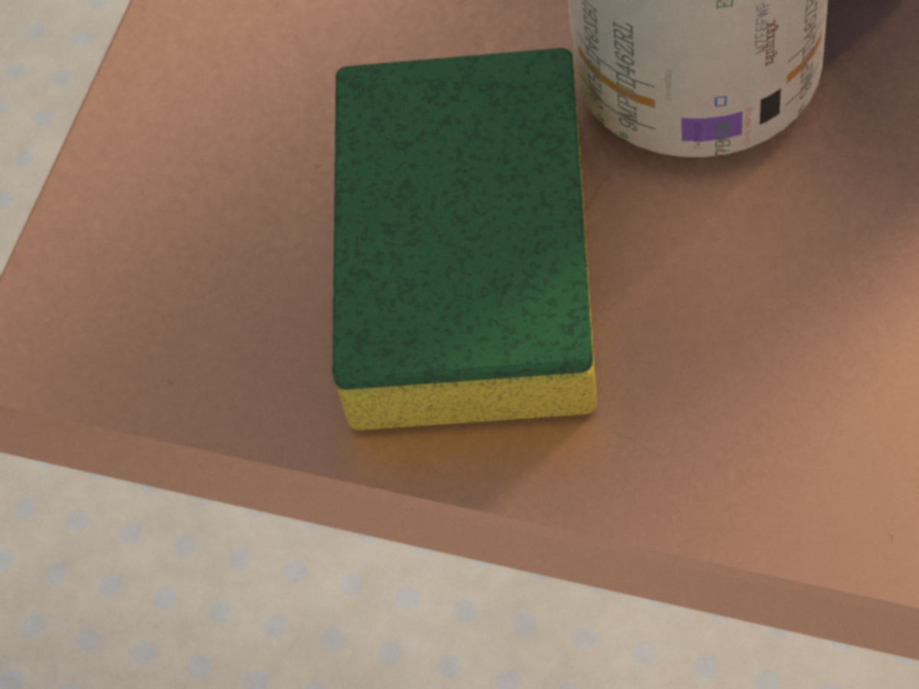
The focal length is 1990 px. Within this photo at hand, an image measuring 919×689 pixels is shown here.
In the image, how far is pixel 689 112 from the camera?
0.541 metres

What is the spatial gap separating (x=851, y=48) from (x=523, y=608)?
91.1cm

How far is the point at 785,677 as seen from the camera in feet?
4.582

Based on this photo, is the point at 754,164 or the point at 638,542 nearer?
the point at 638,542

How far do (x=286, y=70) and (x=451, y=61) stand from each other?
0.065 meters

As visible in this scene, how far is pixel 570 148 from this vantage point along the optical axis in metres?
0.536

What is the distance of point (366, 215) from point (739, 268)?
0.103 metres

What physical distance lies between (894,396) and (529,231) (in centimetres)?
10.5

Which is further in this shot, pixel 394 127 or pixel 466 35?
pixel 466 35

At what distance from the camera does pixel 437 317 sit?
1.683 ft

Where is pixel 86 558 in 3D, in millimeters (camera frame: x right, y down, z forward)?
(-281, 161, 1502)

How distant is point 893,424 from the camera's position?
51.6cm

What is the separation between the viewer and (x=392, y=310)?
1.691 feet

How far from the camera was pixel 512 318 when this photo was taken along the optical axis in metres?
0.510

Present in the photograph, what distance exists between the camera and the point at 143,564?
1494 millimetres

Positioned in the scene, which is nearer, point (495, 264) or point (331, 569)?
point (495, 264)

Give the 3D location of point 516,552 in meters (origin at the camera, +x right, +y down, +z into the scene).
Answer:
(0.015, 0.055, 0.527)

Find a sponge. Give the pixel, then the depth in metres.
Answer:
[460,242], 0.524 metres
